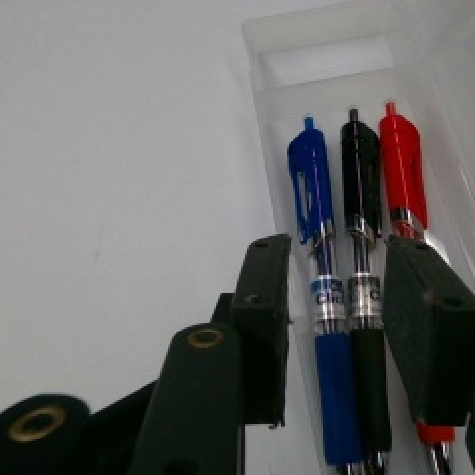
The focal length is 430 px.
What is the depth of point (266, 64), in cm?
20.9
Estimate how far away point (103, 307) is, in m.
0.17
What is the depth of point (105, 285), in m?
0.17
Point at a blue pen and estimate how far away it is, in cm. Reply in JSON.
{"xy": [307, 151], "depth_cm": 17.6}
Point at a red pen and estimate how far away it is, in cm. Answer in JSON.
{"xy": [398, 131], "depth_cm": 17.8}
